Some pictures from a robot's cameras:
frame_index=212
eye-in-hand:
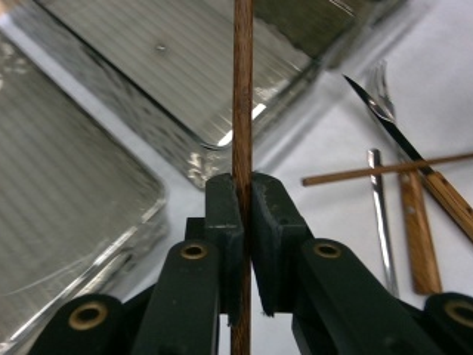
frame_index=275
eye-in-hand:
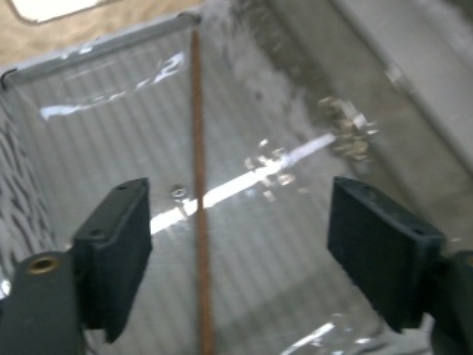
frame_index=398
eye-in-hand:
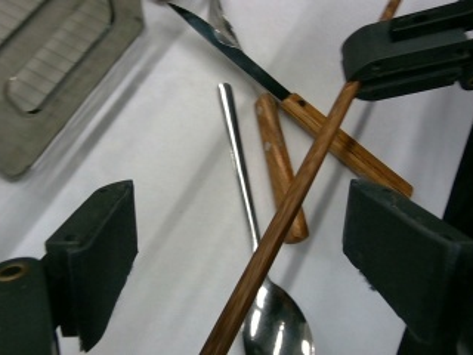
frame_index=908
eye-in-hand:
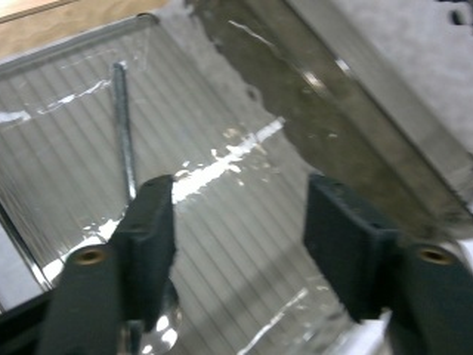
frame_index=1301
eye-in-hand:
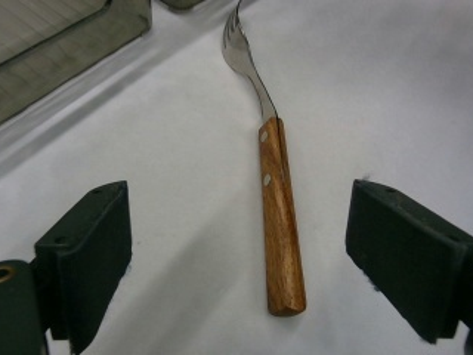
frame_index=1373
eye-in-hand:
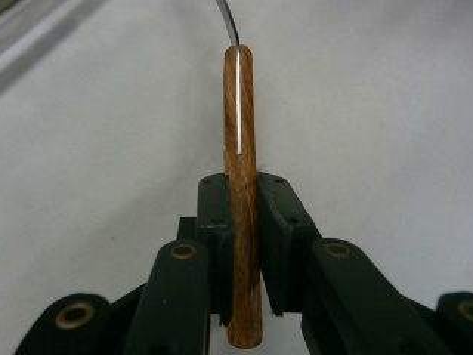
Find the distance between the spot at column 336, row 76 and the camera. 15.3 centimeters from the camera.
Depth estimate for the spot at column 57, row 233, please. Somewhere near 11.1 centimeters.
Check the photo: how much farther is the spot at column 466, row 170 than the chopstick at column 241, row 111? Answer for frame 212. Roughly 18.2 centimeters farther from the camera.
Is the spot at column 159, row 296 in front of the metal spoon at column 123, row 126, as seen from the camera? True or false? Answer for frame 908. True
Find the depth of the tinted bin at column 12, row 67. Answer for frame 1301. 14.1 centimeters, roughly.
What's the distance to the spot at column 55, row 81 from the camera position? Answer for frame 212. Maybe 26.3 centimeters.
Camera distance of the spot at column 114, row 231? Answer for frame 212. About 22.5 centimeters from the camera.
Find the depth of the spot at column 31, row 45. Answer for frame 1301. About 14.2 centimeters from the camera.
